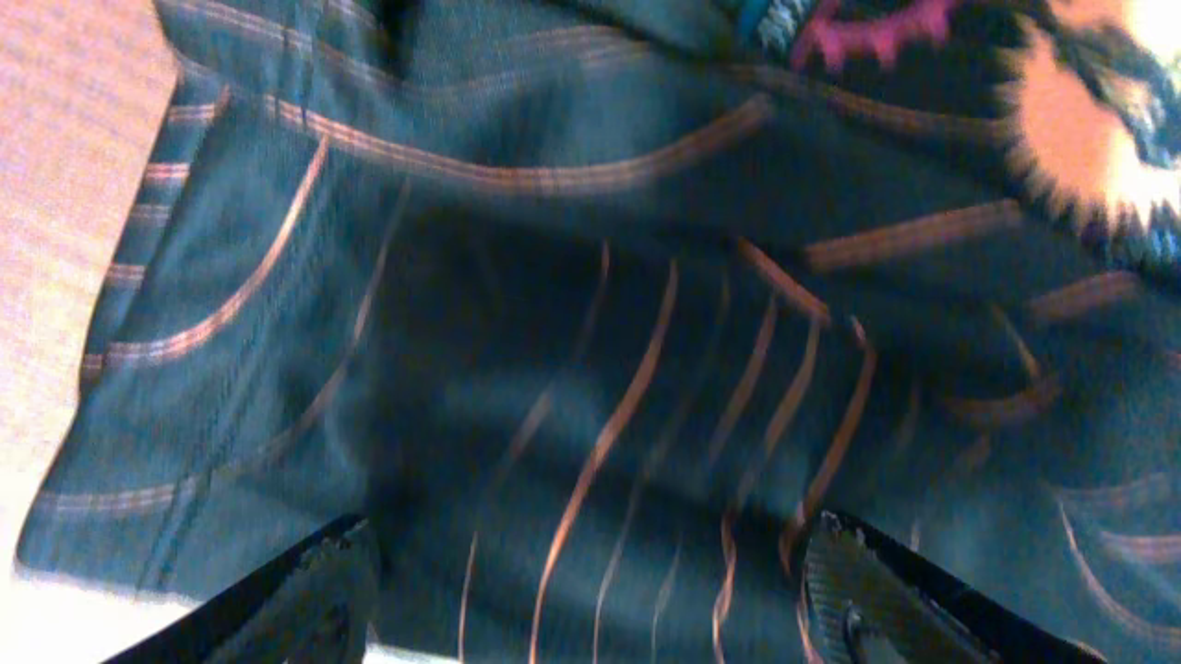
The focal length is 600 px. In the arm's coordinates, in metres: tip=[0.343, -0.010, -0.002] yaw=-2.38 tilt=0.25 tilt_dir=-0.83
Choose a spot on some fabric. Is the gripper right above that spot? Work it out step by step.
Fabric: at (596, 284)
Going straight down, the gripper lands at: (590, 526)
Error right in the image: about 0.001 m
Error up in the image: about 0.040 m
Image right, in the arm's axes = (cos(yaw), sin(yaw)) = (cos(-2.38), sin(-2.38)) = (-0.724, -0.690)
Image up, in the arm's axes = (-sin(yaw), cos(yaw)) = (0.690, -0.724)
Move = error right * image right + error up * image up = 0.001 * (-0.724, -0.690) + 0.040 * (0.690, -0.724) = (0.027, -0.030) m
New position = tip + move = (0.343, -0.010) + (0.027, -0.030) = (0.370, -0.040) m
Distance to move = sqrt(0.027^2 + (-0.030)^2) = 0.040 m
Lined up (within 0.02 m)? 0.040 >= 0.02, so no
